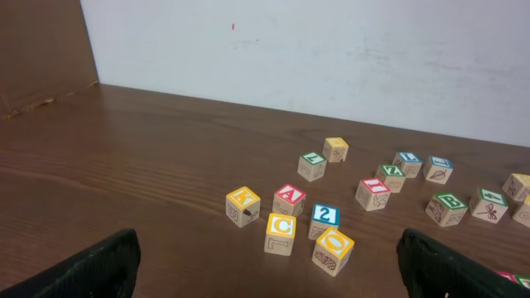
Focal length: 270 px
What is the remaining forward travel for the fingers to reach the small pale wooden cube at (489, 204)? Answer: 211 millimeters
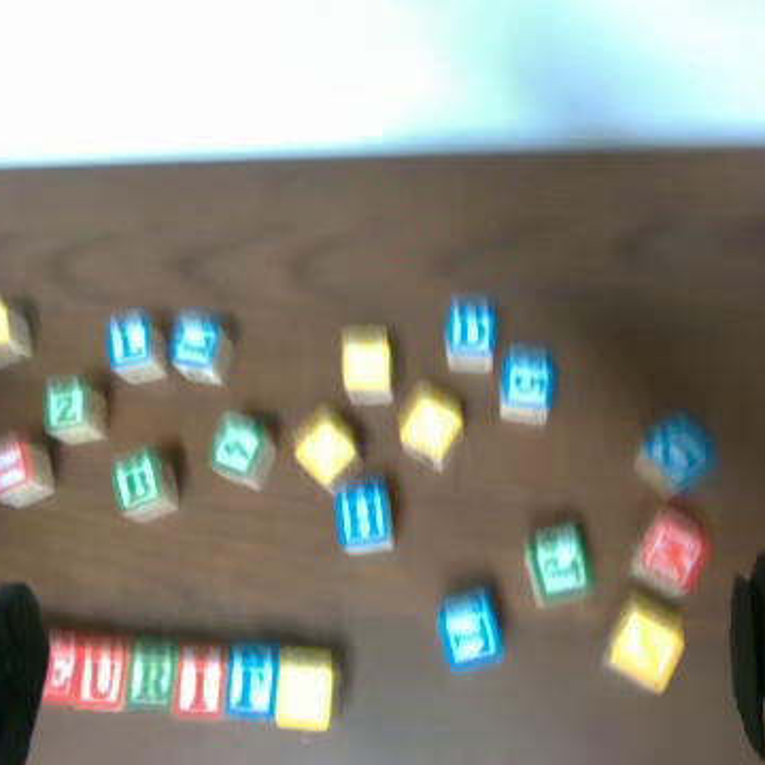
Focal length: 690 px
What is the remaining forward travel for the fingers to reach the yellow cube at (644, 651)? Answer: 201 millimeters
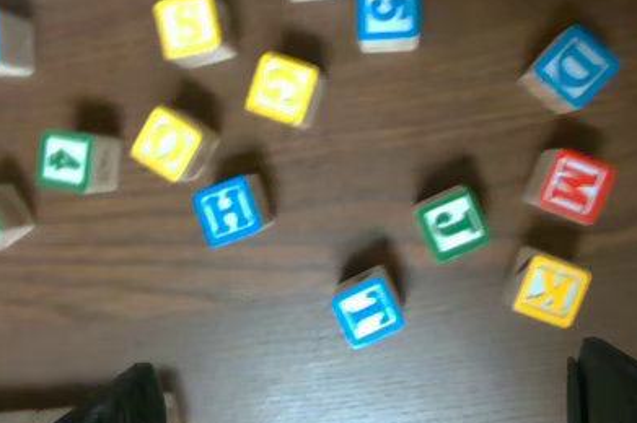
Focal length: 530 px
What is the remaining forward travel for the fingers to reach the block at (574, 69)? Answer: 191 millimeters
